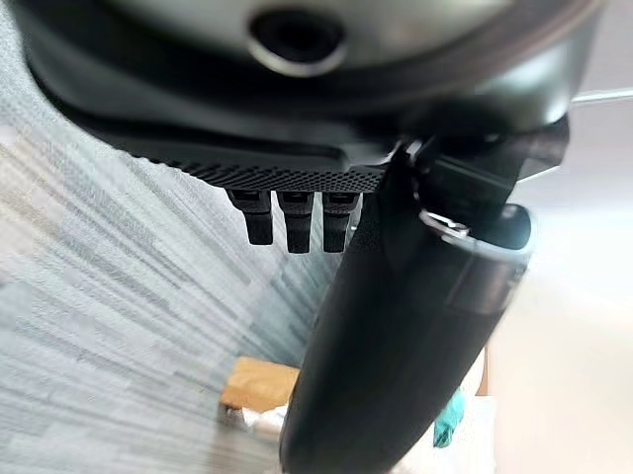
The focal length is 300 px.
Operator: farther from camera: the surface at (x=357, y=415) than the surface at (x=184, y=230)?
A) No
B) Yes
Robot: A) No
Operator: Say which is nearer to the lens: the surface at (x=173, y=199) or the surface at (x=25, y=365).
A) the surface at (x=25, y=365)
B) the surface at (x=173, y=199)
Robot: A) the surface at (x=25, y=365)
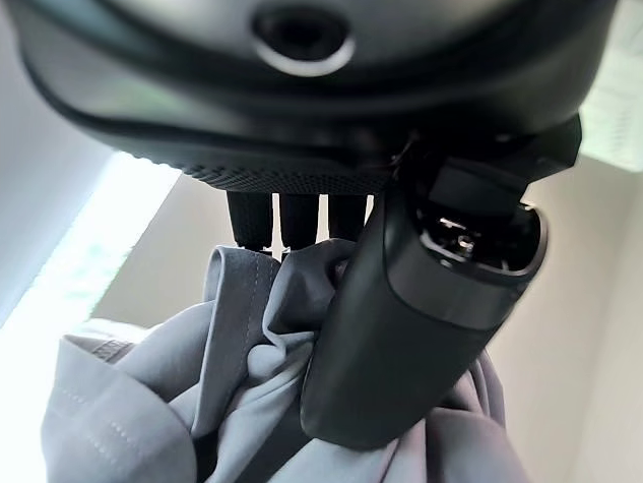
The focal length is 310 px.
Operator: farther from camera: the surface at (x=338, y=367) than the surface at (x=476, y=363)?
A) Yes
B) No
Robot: B) No
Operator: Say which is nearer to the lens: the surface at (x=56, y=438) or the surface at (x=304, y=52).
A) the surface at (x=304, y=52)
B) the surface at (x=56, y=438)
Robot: A) the surface at (x=304, y=52)
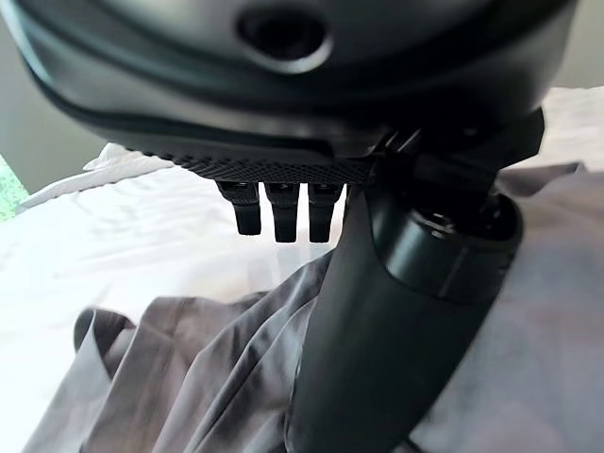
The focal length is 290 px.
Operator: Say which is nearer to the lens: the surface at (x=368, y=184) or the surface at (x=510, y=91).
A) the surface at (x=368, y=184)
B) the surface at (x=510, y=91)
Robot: B) the surface at (x=510, y=91)
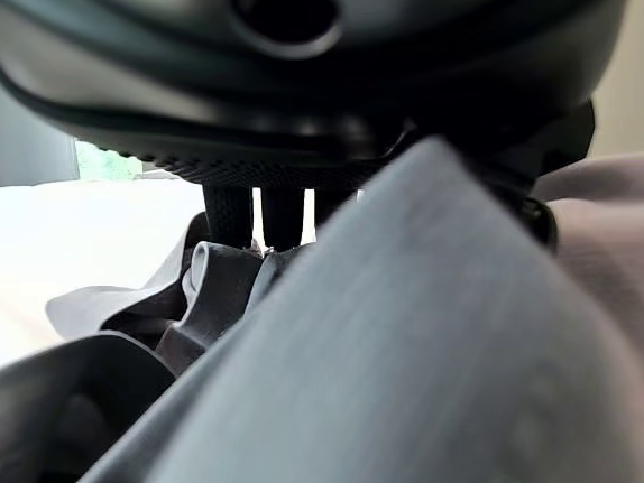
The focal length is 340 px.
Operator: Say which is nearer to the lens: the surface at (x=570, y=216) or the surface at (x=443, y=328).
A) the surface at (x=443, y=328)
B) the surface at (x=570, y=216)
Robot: A) the surface at (x=443, y=328)
